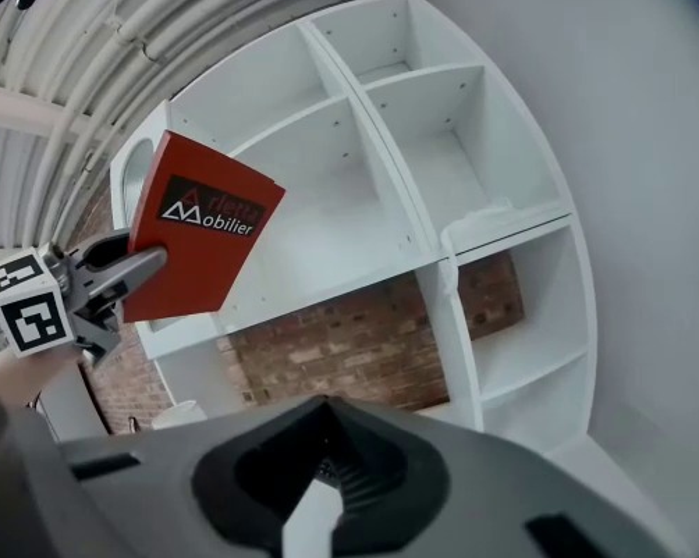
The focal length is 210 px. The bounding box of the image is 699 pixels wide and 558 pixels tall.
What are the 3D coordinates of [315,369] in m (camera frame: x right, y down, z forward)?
(-0.113, 0.304, 0.662)

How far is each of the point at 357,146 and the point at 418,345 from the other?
0.577 meters

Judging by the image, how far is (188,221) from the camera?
7.95 inches

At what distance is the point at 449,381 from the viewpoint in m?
0.489

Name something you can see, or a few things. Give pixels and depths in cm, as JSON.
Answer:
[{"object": "shelf", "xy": [412, 149], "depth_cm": 52.6}]

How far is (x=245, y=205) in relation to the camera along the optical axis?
0.252m

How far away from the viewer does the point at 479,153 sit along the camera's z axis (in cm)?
45.1

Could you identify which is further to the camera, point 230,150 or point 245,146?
point 230,150

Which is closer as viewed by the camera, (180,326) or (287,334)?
(180,326)

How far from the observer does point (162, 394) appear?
2.606ft

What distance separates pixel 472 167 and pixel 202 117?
0.781 m

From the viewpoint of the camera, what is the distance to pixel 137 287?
16.3 cm

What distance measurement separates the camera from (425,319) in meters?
0.608

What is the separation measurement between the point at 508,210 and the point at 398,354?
481 millimetres

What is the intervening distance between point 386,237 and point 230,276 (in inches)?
15.24

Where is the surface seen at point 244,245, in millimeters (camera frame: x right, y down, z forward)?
(-156, -52, 293)

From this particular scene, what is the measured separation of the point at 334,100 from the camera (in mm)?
314

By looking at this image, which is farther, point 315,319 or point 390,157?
point 315,319
